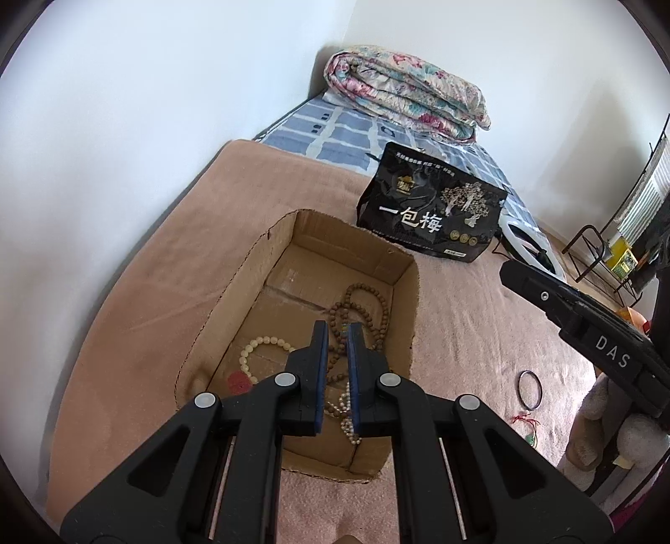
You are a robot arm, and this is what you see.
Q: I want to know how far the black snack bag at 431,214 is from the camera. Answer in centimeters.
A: 38.5cm
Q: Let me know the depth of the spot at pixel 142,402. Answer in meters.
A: 0.170m
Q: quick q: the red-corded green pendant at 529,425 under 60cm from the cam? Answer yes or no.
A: yes
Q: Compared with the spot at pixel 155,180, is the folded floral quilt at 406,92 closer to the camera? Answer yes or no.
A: no
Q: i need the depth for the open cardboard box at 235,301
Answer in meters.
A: 0.232m
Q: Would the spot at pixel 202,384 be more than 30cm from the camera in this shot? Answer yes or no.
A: no
